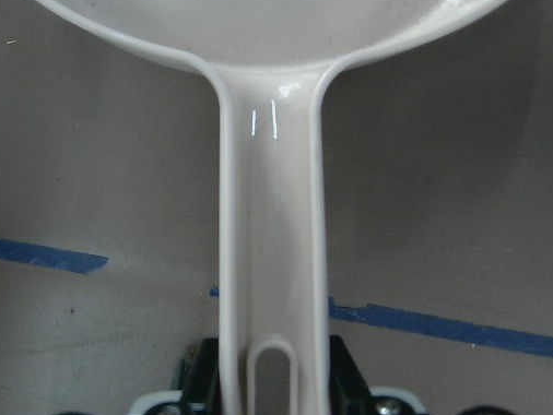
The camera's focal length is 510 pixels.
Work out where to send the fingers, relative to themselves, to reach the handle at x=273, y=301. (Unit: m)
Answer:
0.002 metres to the right, 0.021 metres up and 0.002 metres forward
